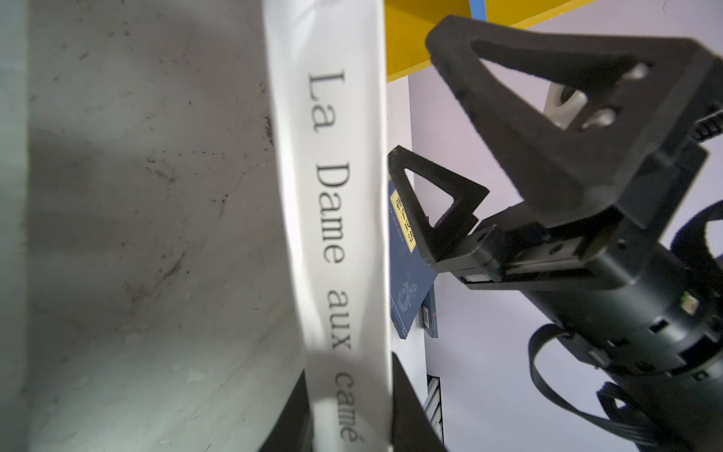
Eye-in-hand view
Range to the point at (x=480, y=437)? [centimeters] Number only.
48.9
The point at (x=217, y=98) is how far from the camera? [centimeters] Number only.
15.9
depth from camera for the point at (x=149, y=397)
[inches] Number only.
4.6
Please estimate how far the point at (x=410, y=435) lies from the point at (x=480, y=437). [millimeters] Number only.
591
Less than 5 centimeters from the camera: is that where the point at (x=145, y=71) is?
no
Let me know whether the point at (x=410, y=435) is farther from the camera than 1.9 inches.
yes
